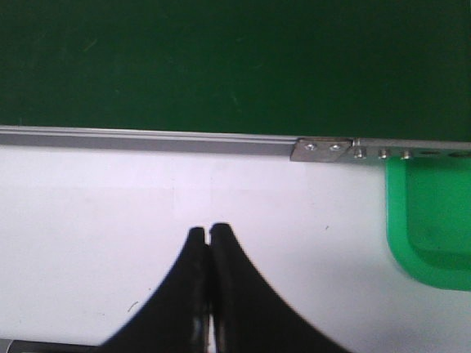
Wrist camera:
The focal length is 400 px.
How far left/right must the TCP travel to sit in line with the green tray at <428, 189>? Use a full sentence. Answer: Centering the tool tip on the green tray at <428, 189> calls for a sideways translation of 6.4 inches to the right.
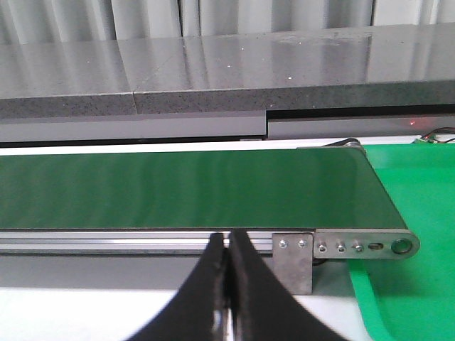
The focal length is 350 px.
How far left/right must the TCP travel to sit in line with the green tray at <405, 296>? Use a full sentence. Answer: Centering the tool tip on the green tray at <405, 296> calls for a sideways translation of 6.0 inches to the right.
